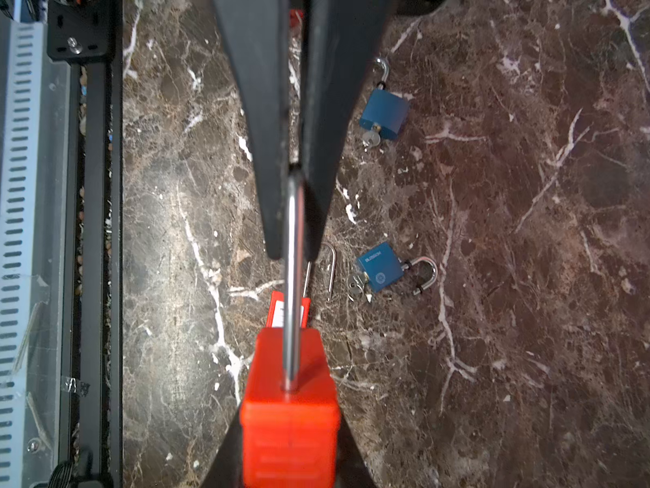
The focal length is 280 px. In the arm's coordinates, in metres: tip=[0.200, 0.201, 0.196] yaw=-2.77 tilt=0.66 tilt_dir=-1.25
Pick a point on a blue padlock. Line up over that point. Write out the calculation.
Blue padlock: pixel (378, 269)
Going straight down, the gripper lands at: (281, 408)
Gap right in the picture ~ 0.104 m
Gap up in the picture ~ 0.067 m
Picture right, in the arm's axes = (cos(yaw), sin(yaw)) = (cos(-2.77), sin(-2.77)) = (-0.932, -0.363)
Picture up, in the arm's axes = (-sin(yaw), cos(yaw)) = (0.363, -0.932)
Move = gap right * picture right + gap up * picture up = 0.104 * (-0.932, -0.363) + 0.067 * (0.363, -0.932) = (-0.073, -0.100) m
Goal = tip + move = (0.200, 0.201) + (-0.073, -0.100) = (0.127, 0.101) m
Distance to move = sqrt((-0.073)**2 + (-0.100)**2) = 0.124 m
Lined up already (within 0.02 m)? 0.124 >= 0.02, so no
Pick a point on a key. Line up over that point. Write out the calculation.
Key: pixel (354, 285)
Going straight down, the gripper lands at: (281, 408)
Gap right in the picture ~ 0.081 m
Gap up in the picture ~ 0.052 m
Picture right, in the arm's axes = (cos(yaw), sin(yaw)) = (cos(-2.77), sin(-2.77)) = (-0.932, -0.363)
Picture up, in the arm's axes = (-sin(yaw), cos(yaw)) = (0.363, -0.932)
Move = gap right * picture right + gap up * picture up = 0.081 * (-0.932, -0.363) + 0.052 * (0.363, -0.932) = (-0.057, -0.078) m
Goal = tip + move = (0.200, 0.201) + (-0.057, -0.078) = (0.143, 0.123) m
Distance to move = sqrt((-0.057)**2 + (-0.078)**2) = 0.097 m
Lined up already (within 0.02 m)? 0.097 >= 0.02, so no
